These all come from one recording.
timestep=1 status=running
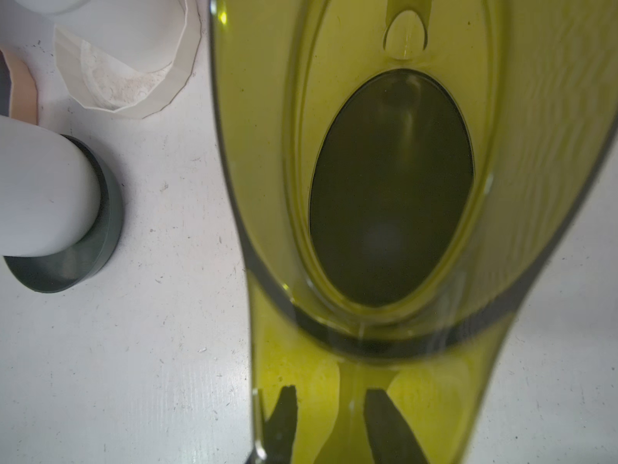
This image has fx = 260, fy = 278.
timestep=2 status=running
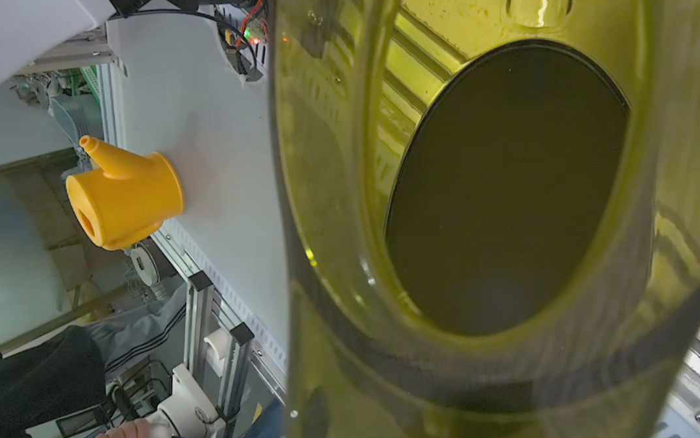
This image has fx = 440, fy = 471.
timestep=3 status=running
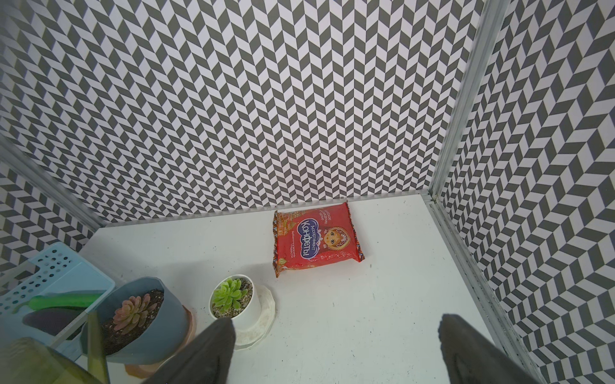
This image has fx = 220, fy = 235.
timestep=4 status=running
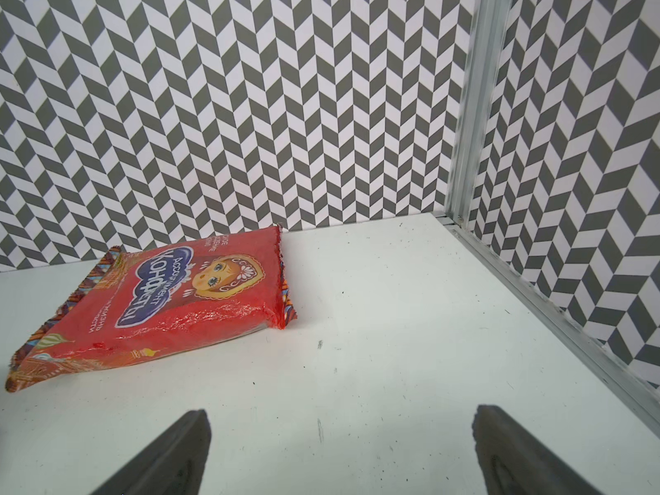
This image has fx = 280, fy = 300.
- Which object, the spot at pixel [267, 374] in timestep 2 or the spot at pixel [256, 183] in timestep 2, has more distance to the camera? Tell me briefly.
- The spot at pixel [267, 374] in timestep 2 is farther.
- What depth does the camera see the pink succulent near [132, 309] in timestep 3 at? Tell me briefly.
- 16 inches.
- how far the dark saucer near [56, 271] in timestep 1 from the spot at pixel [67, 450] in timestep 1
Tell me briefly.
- About 6 inches, straight-line.
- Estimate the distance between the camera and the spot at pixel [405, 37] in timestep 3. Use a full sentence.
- The camera is 18 inches from the spot at pixel [405, 37] in timestep 3.
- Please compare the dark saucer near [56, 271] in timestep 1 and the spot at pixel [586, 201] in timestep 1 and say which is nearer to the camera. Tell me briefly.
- The spot at pixel [586, 201] in timestep 1 sits closer.
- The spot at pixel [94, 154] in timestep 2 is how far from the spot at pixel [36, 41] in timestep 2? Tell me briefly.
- Around 10 inches, point to point.
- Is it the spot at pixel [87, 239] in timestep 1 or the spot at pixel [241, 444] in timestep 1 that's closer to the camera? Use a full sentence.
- The closer one is the spot at pixel [241, 444] in timestep 1.
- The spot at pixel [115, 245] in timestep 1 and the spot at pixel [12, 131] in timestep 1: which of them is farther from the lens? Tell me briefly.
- The spot at pixel [115, 245] in timestep 1, by depth.
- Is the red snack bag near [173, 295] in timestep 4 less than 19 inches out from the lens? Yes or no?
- Yes.
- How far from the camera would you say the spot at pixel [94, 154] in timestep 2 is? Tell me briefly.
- Depth: 21 inches.
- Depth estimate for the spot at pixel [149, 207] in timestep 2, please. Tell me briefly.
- Depth: 22 inches.
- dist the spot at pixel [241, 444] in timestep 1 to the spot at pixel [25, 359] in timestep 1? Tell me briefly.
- Somewhere around 9 inches.
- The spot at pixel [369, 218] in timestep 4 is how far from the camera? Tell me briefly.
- About 19 inches from the camera.
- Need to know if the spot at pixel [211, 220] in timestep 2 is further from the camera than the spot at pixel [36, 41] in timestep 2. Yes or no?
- Yes.
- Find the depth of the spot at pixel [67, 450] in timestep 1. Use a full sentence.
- The camera is 9 inches from the spot at pixel [67, 450] in timestep 1.
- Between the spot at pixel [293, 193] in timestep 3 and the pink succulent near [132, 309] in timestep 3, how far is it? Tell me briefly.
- That's roughly 18 inches.
